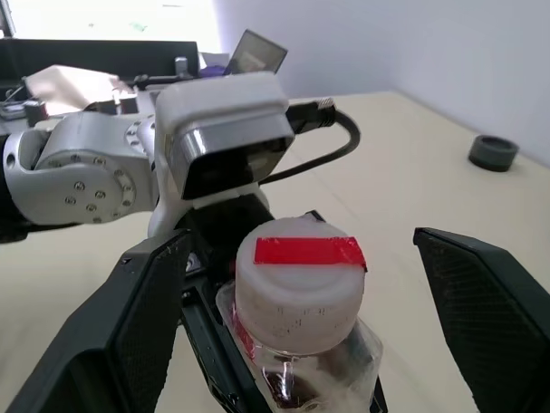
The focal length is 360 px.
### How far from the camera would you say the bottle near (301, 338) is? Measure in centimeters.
~9.6 cm

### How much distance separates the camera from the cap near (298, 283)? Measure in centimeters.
~9.4 cm

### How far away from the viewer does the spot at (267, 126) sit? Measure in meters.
~0.127 m

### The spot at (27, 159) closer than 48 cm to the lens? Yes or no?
Yes

